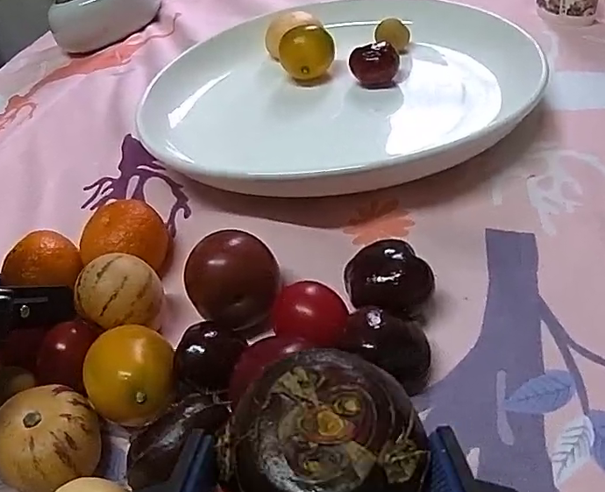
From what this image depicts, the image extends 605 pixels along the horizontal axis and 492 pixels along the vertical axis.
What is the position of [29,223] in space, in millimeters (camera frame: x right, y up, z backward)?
(-182, 19, -329)

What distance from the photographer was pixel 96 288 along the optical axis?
0.682 ft

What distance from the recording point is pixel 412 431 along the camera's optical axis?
0.360 ft

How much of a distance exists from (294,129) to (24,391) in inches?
8.40

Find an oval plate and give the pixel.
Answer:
[244,153]

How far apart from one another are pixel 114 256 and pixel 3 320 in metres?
0.06

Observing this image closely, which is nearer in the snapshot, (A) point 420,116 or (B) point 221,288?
(B) point 221,288

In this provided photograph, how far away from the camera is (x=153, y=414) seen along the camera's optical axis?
180 mm

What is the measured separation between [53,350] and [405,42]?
311 mm

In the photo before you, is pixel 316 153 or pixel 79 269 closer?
pixel 79 269

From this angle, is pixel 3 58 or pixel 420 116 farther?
pixel 3 58

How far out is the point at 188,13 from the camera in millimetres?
564

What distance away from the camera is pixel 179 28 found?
0.53 metres

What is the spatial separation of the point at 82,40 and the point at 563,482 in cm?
62.5

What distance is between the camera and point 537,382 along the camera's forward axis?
177mm

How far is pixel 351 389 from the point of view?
112 millimetres

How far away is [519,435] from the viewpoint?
164 mm

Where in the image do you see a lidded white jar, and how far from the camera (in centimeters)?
[102, 2], 53.9 centimeters

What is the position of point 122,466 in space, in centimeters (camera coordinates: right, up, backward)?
(-7.0, -8.2, -18.5)
